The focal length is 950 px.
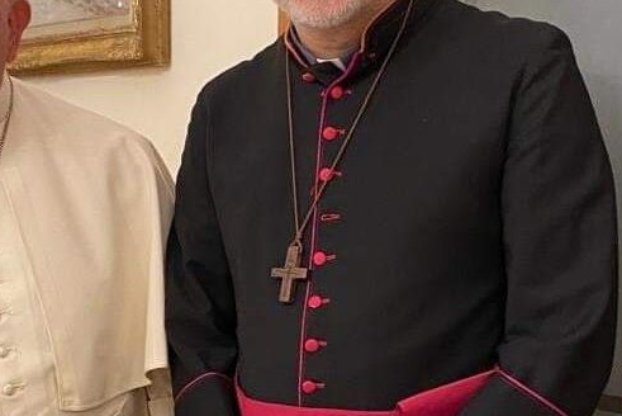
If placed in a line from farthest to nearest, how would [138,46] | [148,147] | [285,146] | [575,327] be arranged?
[138,46] > [148,147] > [285,146] > [575,327]

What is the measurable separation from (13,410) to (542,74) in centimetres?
89

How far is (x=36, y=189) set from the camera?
4.90 ft

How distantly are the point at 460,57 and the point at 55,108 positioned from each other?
708 mm

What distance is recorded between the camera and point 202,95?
4.93ft

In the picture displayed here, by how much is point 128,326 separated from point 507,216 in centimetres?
65

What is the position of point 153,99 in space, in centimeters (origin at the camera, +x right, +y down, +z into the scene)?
(-36, -25, 216)

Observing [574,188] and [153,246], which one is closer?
[574,188]

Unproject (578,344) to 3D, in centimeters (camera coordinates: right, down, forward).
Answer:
(31, 16, 114)

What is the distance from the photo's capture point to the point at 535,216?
1167 mm

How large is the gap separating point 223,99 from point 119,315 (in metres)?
0.38

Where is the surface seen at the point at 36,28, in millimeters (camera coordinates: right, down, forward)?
(-708, -462, 2399)

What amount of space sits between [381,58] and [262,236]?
0.30 m

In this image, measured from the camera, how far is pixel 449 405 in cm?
121

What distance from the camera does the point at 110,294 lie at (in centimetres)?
149

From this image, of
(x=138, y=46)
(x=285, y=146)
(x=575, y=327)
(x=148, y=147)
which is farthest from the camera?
(x=138, y=46)

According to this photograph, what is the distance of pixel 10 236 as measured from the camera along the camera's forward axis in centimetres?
146

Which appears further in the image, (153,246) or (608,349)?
(153,246)

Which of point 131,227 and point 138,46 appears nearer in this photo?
point 131,227

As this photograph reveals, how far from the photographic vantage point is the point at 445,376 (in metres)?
1.23

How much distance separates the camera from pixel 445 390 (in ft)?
3.95

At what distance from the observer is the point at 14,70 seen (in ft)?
8.21

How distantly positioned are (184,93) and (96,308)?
741 millimetres
